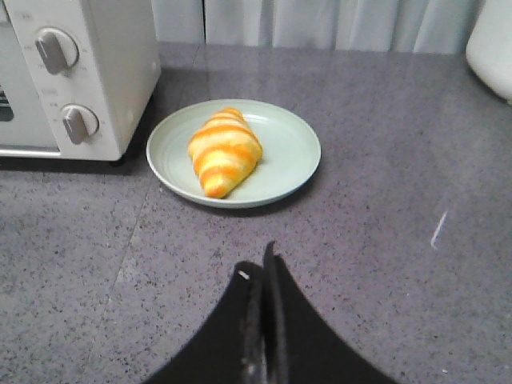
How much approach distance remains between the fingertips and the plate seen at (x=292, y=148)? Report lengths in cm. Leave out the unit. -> 36.4
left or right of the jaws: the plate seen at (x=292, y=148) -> right
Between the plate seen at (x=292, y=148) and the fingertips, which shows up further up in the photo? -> the plate seen at (x=292, y=148)
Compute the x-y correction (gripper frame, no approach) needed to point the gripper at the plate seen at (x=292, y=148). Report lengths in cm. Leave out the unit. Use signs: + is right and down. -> 4.1, 5.7
